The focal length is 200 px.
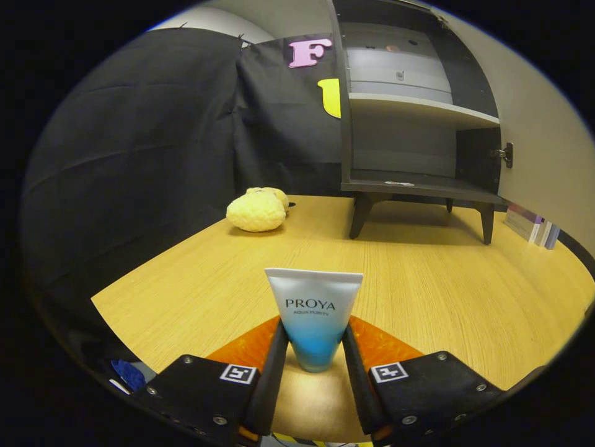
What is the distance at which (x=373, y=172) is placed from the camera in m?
0.485

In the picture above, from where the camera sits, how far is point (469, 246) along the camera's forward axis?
306 millimetres

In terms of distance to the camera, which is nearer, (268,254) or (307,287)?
(307,287)

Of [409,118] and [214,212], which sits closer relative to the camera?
[409,118]

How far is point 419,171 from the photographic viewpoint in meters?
0.503

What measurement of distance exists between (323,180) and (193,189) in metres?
0.566

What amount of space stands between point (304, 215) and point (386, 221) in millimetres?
215

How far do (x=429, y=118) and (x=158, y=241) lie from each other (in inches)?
39.79

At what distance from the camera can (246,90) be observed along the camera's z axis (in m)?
0.816

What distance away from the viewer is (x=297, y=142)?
0.835 meters

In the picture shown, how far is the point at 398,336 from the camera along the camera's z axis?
0.527 ft

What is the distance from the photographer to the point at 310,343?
0.110 meters

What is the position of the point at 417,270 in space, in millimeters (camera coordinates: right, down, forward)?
(183, 83, 266)

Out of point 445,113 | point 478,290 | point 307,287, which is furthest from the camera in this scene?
point 445,113

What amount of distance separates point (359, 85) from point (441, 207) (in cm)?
54.2

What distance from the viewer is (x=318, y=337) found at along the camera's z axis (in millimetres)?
107

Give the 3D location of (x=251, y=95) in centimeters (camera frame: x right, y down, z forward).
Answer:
(-25.2, -73.9, 81.1)

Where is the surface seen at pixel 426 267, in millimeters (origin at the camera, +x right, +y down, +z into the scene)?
(204, 79, 271)

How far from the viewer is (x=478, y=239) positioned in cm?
32.8

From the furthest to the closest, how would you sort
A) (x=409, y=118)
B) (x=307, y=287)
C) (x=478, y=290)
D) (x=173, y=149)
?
(x=173, y=149), (x=409, y=118), (x=478, y=290), (x=307, y=287)

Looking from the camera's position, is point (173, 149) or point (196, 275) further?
point (173, 149)

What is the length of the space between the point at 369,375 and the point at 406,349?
0.106 feet

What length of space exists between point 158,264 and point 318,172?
720mm
